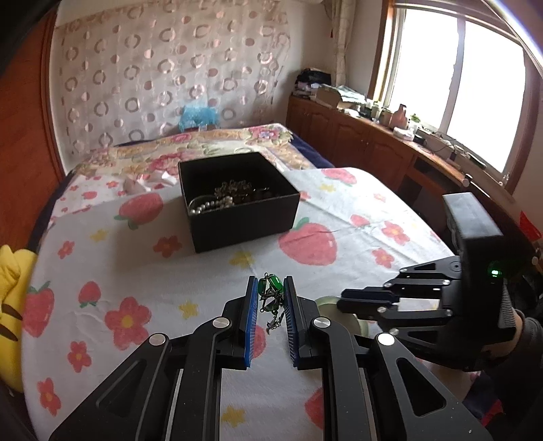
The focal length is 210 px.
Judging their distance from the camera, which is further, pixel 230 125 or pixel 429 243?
pixel 230 125

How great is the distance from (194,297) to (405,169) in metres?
1.391

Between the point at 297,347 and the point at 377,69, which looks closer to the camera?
the point at 297,347

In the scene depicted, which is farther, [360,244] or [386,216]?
[386,216]

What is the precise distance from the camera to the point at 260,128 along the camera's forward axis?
4.376 ft

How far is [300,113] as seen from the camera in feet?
6.159

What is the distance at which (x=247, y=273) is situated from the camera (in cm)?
21.6

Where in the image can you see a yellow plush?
[14,271]

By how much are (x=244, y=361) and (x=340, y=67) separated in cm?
232.2

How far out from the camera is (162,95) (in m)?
1.402

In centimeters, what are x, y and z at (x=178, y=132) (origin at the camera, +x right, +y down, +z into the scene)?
(-89.9, -95.5, 172.0)

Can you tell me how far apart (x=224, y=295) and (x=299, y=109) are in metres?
2.153

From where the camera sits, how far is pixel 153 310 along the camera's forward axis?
167 millimetres

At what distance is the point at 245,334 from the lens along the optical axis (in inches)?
2.84

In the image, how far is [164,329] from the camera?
0.512 ft

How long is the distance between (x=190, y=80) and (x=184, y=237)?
1939mm

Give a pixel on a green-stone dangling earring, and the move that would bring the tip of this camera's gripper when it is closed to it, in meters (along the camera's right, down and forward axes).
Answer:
(272, 295), offset (0.001, 0.004, -0.011)

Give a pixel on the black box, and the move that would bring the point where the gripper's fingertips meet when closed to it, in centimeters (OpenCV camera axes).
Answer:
(238, 217), offset (-3.4, -4.8, 8.5)

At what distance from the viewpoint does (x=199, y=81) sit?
58.63 inches

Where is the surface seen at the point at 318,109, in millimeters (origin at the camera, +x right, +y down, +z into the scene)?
(433, -1111, 1655)
